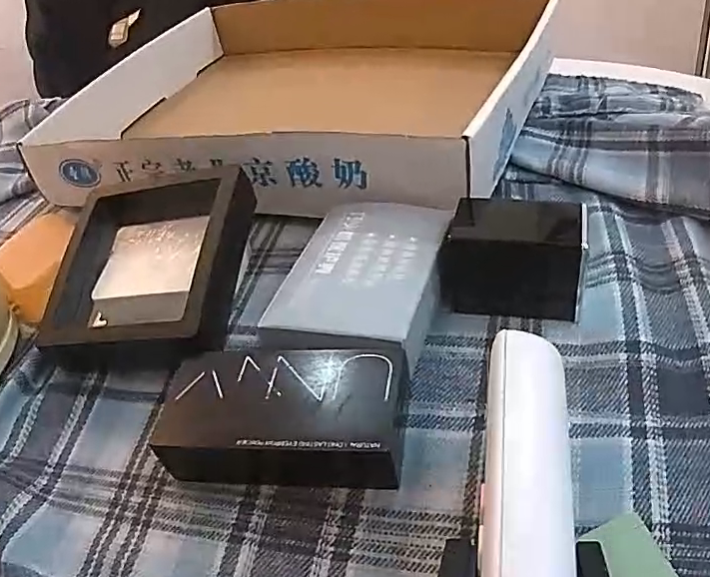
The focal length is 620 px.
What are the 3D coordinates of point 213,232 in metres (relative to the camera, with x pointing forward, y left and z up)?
(0.201, 0.048, 0.020)

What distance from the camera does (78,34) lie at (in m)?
1.332

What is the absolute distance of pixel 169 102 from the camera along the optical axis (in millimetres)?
375

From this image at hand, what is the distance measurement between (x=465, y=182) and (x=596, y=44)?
4.920 feet

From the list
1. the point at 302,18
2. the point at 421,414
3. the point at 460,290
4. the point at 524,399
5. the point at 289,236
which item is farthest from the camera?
the point at 302,18

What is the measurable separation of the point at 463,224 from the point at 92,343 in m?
0.123

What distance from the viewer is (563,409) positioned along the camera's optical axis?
0.382 feet

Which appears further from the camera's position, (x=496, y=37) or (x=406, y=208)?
(x=496, y=37)

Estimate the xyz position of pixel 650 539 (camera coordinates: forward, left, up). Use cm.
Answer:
(12.3, -6.8, -5.8)

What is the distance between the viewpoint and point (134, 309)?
0.205 meters

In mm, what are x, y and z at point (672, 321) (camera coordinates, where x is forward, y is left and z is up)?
(175, -99, -8)

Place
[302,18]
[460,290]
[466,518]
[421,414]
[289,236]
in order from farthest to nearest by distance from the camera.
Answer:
[302,18] → [289,236] → [460,290] → [421,414] → [466,518]

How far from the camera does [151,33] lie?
1.341 metres

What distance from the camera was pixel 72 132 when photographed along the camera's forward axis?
0.312 metres

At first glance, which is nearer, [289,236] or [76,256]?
[76,256]

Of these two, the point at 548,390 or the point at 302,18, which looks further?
the point at 302,18

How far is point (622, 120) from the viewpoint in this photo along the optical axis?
9.93 inches

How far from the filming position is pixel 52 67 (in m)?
1.366

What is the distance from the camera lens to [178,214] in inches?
8.79

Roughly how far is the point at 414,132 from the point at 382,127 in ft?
0.058

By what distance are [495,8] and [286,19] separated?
138 millimetres

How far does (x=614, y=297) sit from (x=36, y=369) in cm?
20.9

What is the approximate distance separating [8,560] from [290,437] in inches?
3.82
